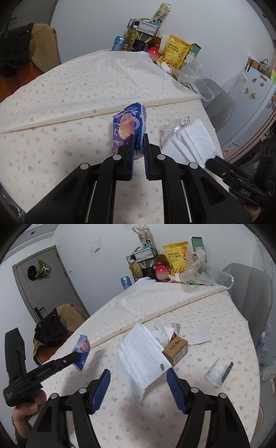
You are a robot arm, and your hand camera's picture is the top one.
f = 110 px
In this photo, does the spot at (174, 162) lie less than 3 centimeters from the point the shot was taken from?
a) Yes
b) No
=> b
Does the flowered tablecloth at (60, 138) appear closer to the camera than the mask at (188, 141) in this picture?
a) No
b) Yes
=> b
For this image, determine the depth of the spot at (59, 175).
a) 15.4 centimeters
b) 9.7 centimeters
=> b
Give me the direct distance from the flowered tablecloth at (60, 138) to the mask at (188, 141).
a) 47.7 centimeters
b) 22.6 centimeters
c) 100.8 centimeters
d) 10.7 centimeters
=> b
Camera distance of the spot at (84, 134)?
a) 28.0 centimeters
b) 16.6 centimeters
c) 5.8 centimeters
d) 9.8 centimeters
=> b
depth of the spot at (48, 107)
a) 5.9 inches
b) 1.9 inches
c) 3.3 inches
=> a
